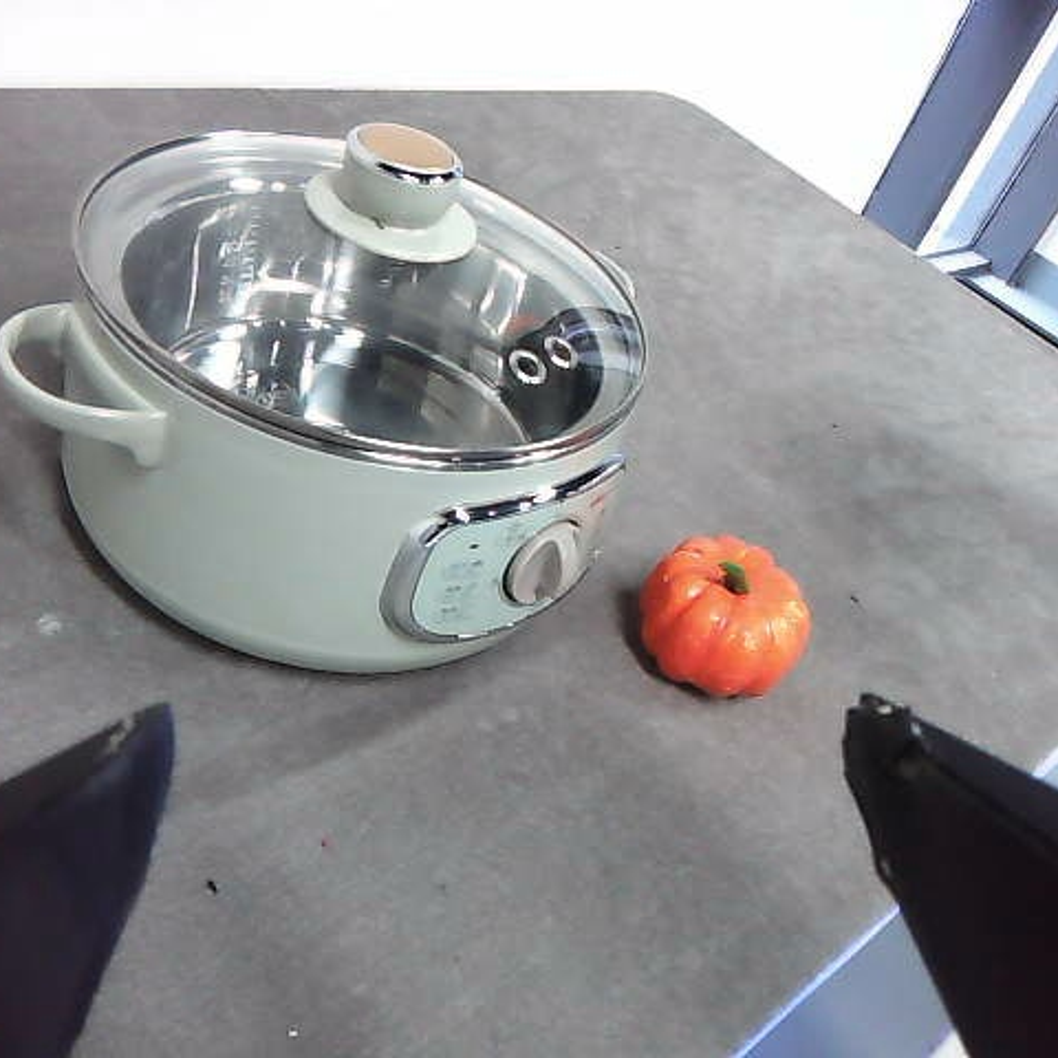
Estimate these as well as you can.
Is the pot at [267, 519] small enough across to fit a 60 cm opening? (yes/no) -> Yes
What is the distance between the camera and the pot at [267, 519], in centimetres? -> 36.0 cm
